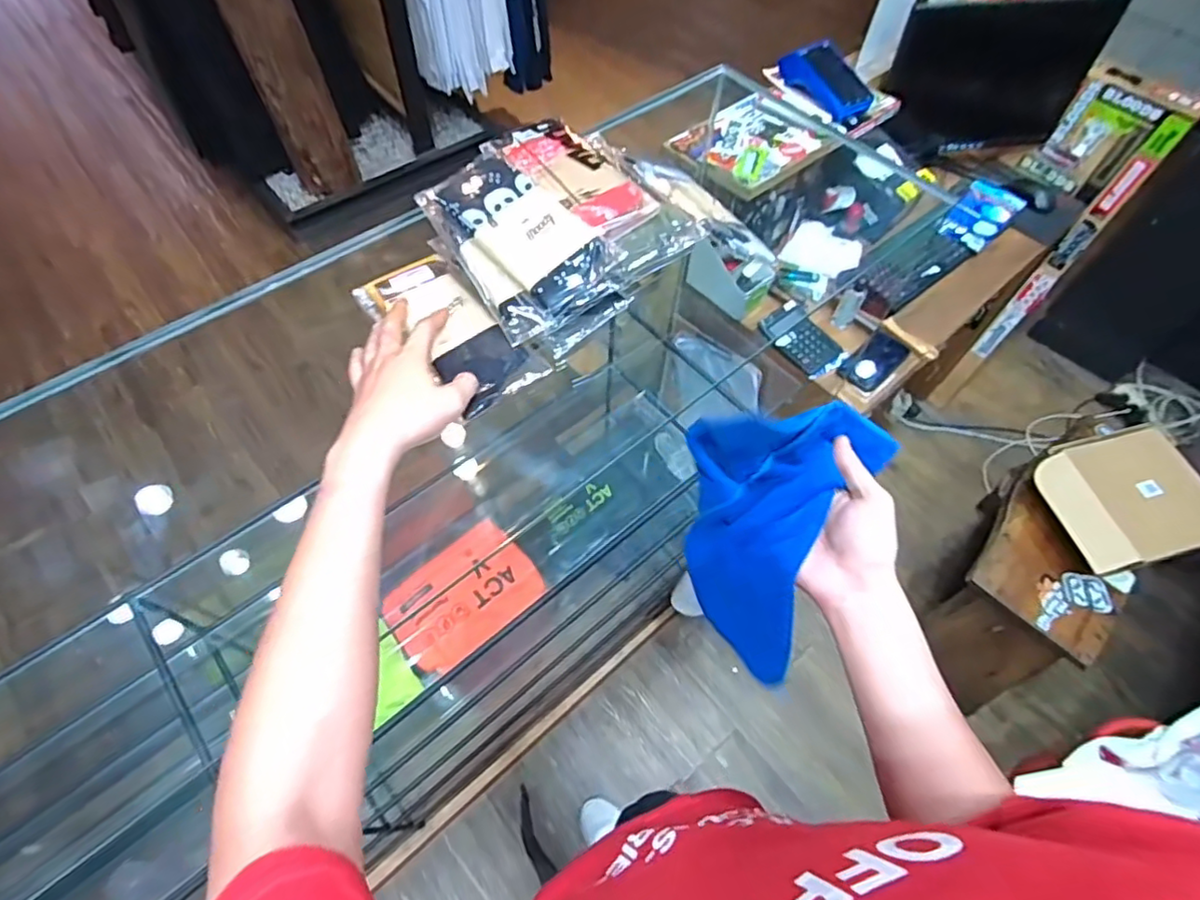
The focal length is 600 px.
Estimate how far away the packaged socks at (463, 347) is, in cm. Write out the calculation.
Endpoints: (395, 269), (511, 393)
True size ≈ 16.5 cm
Size in the image = √((511 − 395)² + (393 − 269)²) = 170 px
Depth = focal length × true size / size in the image = 600 × 16.5 / 170 = 58.2 cm
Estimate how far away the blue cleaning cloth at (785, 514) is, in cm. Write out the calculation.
Endpoints: (776, 418), (776, 685)
True size ≈ 22.7 cm
Size in the image = 685 − 418 = 267 px
Depth = focal length × true size / size in the image = 600 × 22.7 / 267 = 51.0 cm
